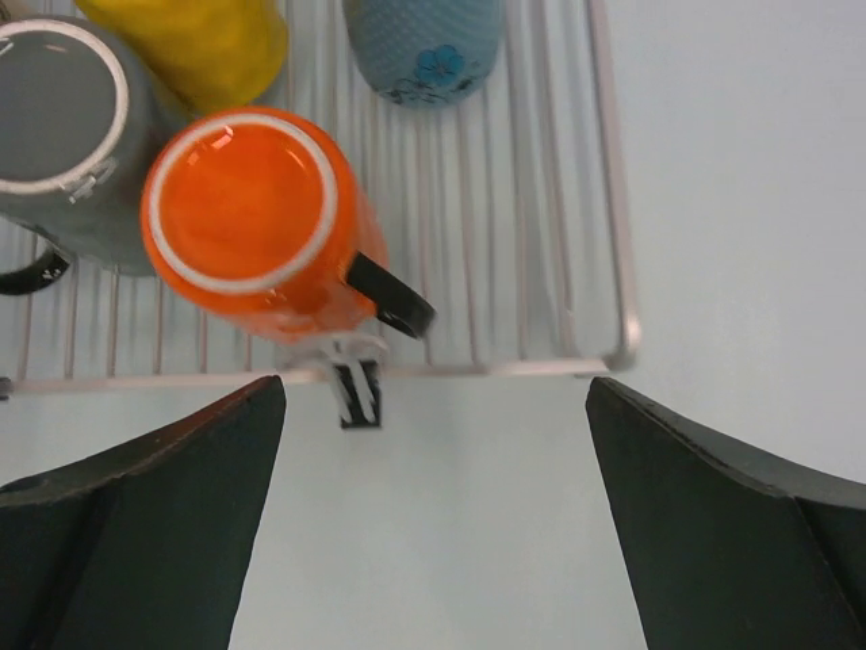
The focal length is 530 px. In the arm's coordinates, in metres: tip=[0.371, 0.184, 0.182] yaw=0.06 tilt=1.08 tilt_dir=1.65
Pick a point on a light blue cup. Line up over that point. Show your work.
Light blue cup: at (425, 53)
Going straight down, the gripper lands at: (442, 401)
Gap right in the image: about -0.004 m
Gap up in the image: about 0.160 m
Image right, in the arm's axes = (cos(yaw), sin(yaw)) = (cos(0.06), sin(0.06)) = (0.998, 0.060)
Image up, in the arm's axes = (-sin(yaw), cos(yaw)) = (-0.060, 0.998)
Move = gap right * image right + gap up * image up = -0.004 * (0.998, 0.060) + 0.160 * (-0.060, 0.998) = (-0.014, 0.159) m
Goal = tip + move = (0.371, 0.184) + (-0.014, 0.159) = (0.357, 0.343) m
Length of the move = sqrt((-0.014)^2 + 0.159^2) = 0.160 m
Already lined up (within 0.02 m)? 0.160 >= 0.02, so no
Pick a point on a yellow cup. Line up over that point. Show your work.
Yellow cup: at (218, 50)
Going straight down, the gripper lands at: (442, 401)
Gap right in the image: about -0.105 m
Gap up in the image: about 0.165 m
Image right, in the arm's axes = (cos(yaw), sin(yaw)) = (cos(0.06), sin(0.06)) = (0.998, 0.060)
Image up, in the arm's axes = (-sin(yaw), cos(yaw)) = (-0.060, 0.998)
Move = gap right * image right + gap up * image up = -0.105 * (0.998, 0.060) + 0.165 * (-0.060, 0.998) = (-0.115, 0.158) m
Goal = tip + move = (0.371, 0.184) + (-0.115, 0.158) = (0.256, 0.342) m
Length of the move = sqrt((-0.115)^2 + 0.158^2) = 0.195 m
Already lined up (within 0.02 m)? 0.195 >= 0.02, so no
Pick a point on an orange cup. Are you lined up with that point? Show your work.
Orange cup: at (263, 233)
Going straight down, the gripper lands at: (442, 401)
Gap right in the image: about -0.065 m
Gap up in the image: about 0.058 m
Image right, in the arm's axes = (cos(yaw), sin(yaw)) = (cos(0.06), sin(0.06)) = (0.998, 0.060)
Image up, in the arm's axes = (-sin(yaw), cos(yaw)) = (-0.060, 0.998)
Move = gap right * image right + gap up * image up = -0.065 * (0.998, 0.060) + 0.058 * (-0.060, 0.998) = (-0.068, 0.054) m
Goal = tip + move = (0.371, 0.184) + (-0.068, 0.054) = (0.303, 0.238) m
Length of the move = sqrt((-0.068)^2 + 0.054^2) = 0.087 m
Lined up (within 0.02 m)? 0.087 >= 0.02, so no
